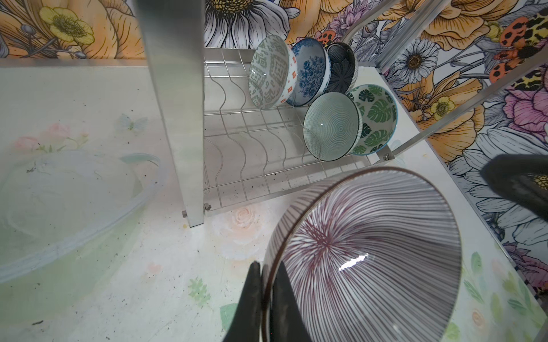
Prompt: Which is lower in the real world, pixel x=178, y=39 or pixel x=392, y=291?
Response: Pixel x=392, y=291 is lower.

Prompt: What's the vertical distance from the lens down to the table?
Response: The camera is at 31 cm.

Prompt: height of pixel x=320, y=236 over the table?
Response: It's 19 cm up.

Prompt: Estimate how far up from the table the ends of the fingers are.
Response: The tips are 21 cm up.

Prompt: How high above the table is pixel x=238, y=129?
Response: It's 4 cm up.

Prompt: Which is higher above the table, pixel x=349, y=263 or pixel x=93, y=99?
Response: Pixel x=349, y=263 is higher.

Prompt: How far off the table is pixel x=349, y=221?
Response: It's 20 cm up.

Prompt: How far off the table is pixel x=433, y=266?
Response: It's 22 cm up.

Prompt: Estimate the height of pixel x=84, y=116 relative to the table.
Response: It's 0 cm up.

